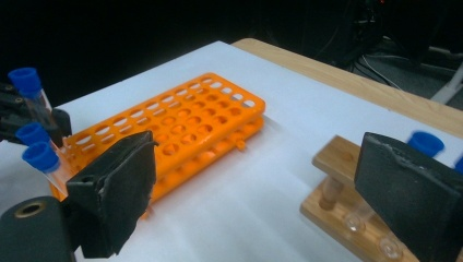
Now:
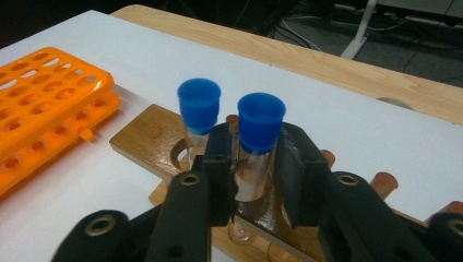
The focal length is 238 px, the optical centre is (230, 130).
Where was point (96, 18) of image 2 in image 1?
[224, 47]
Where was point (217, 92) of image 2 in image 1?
[439, 142]
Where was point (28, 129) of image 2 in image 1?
[216, 135]
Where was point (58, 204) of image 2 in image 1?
[223, 194]
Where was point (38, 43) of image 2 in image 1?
[183, 64]
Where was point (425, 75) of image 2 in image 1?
out of view
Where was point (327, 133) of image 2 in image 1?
hidden
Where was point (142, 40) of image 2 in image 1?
[266, 72]
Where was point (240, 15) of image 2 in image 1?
[322, 49]
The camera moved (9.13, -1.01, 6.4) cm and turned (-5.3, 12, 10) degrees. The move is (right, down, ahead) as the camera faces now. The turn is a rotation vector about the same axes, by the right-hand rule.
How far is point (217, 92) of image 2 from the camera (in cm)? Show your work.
Same point in image 1: (439, 142)
Lens distortion: small
Corrected for the turn = (439, 142) rotated by (5.3, -12, -10) degrees = (362, 92)
Disparity in x = 362 - 217 = 145 px
Pixels from centre = 362 - 230 = 132 px
Depth = (focal length * move right - pixels from centre * move ahead) / disparity = (238 * 9.13 - 132 * 6.4) / 145 = (2172.94 - 844.8) / 145 = 1328.14 / 145 = 9.2 cm
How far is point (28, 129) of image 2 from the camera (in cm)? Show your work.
Same point in image 1: (216, 135)
Lens distortion: small
Corrected for the turn = (216, 135) rotated by (5.3, -12, -10) degrees = (164, 120)
Disparity in x = 164 - 28 = 136 px
Pixels from centre = 164 - 230 = -66 px
Depth = (focal length * move right - pixels from centre * move ahead) / disparity = (238 * 9.13 - (-66) * 6.4) / 136 = (2172.94 - (-422.4)) / 136 = 2595.34 / 136 = 19.1 cm
